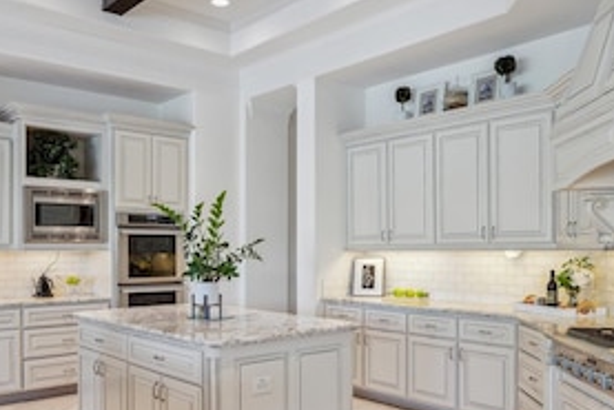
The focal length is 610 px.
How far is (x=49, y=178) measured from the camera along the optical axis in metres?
5.26

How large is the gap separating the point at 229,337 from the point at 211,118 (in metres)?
3.60

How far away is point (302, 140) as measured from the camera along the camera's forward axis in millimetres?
5677

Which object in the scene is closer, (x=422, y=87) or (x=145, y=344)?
(x=145, y=344)

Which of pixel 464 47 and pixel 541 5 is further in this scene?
pixel 464 47

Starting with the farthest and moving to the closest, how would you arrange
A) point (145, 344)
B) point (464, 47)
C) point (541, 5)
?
point (464, 47) → point (541, 5) → point (145, 344)

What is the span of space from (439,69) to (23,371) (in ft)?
14.2

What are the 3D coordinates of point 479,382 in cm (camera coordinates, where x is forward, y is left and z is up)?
(428, -120, -125)

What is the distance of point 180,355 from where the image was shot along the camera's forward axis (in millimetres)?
3003

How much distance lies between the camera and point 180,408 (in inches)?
119

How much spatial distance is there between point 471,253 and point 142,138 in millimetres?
3124

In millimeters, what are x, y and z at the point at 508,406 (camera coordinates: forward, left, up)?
(4107, -1346, -1368)

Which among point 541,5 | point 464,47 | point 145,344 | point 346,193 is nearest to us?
point 145,344

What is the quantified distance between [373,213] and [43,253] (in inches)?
121

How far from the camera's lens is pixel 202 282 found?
347 cm

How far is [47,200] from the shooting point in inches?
205

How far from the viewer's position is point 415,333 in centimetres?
471

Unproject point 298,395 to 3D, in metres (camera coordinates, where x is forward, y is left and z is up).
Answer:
(3.15, 0.05, -1.01)

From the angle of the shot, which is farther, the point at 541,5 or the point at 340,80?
the point at 340,80

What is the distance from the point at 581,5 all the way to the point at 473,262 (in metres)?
2.09

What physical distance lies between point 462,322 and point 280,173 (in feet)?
9.07

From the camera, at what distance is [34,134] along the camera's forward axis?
5.31 metres

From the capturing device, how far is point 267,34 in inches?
211
